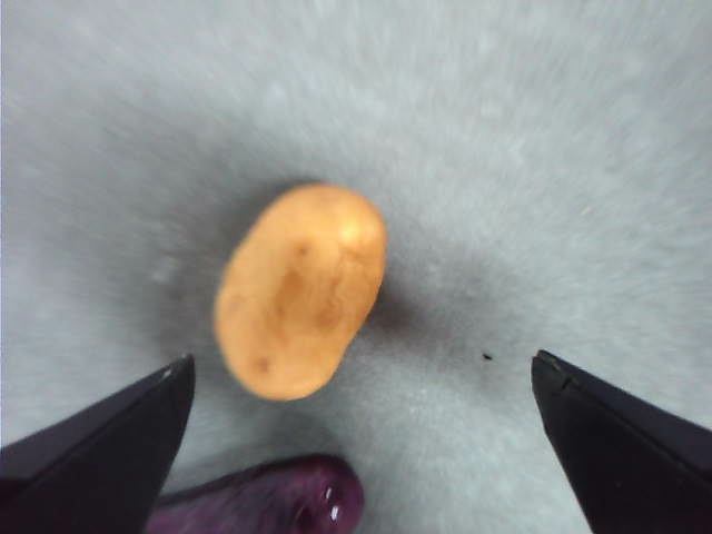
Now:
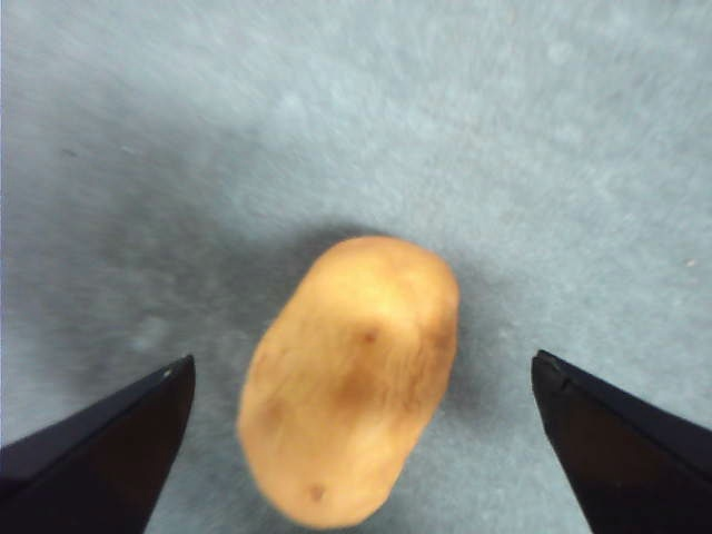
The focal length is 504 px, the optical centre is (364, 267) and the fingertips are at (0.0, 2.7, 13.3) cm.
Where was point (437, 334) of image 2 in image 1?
[356, 252]
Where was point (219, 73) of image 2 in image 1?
[224, 70]
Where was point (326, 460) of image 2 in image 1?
[269, 339]
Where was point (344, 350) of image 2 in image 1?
[283, 260]
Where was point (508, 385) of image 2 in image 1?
[434, 309]
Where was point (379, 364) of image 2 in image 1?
[307, 269]
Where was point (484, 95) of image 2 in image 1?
[426, 80]
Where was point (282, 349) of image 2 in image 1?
[242, 262]
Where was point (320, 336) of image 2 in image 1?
[267, 251]
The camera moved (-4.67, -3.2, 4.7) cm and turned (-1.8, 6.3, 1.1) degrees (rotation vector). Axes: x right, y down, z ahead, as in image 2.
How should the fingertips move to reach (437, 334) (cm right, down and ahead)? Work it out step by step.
In image 1: (356, 252)
Lens distortion: small
Without the rotation = (356, 252) rotated by (1.8, -6.3, -1.1) degrees = (300, 237)
Parallax in x = 300 - 437 = -137 px
Pixels from centre = 300 - 364 = -64 px
Depth = (focal length * move right - pixels from centre * move ahead) / parallax = (504 * (-4.67) - (-64) * 4.7) / (-137) = (-2353.68 - (-300.8)) / (-137) = -2052.88 / (-137) = 15.0 cm
Right of the camera = (x - centre x) * depth / focal length = (437 - 364) * 15.0 / 504 = 2.2 cm
Down from the camera = (y - centre y) * depth / focal length = (334 - 267) * 15.0 / 504 = 2.0 cm
From the fingertips = (right, down, depth) - fingertips = (2.2, 2.0, 15.0) - (0.0, 2.7, 13.3) = (2.2, -0.7, 1.7) cm
Would closing now pinch that exact spot? no
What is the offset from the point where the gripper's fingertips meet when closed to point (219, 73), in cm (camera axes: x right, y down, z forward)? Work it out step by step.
In image 1: (224, 70)
Lens distortion: small
Without the rotation = (224, 70) rotated by (1.8, -6.3, -1.1) degrees = (156, 47)
Parallax in x = 156 - 219 = -63 px
Pixels from centre = 156 - 364 = -208 px
Depth = (focal length * move right - pixels from centre * move ahead) / parallax = (504 * (-4.67) - (-208) * 4.7) / (-63) = (-2353.68 - (-977.6)) / (-63) = -1376.08 / (-63) = 21.8 cm
Right of the camera = (x - centre x) * depth / focal length = (219 - 364) * 21.8 / 504 = -6.3 cm
Down from the camera = (y - centre y) * depth / focal length = (73 - 267) * 21.8 / 504 = -8.4 cm
From the fingertips = (right, down, depth) - fingertips = (-6.3, -8.4, 21.8) - (0.0, 2.7, 13.3) = (-6.3, -11.1, 8.5) cm
Would closing now pinch that exact spot? no
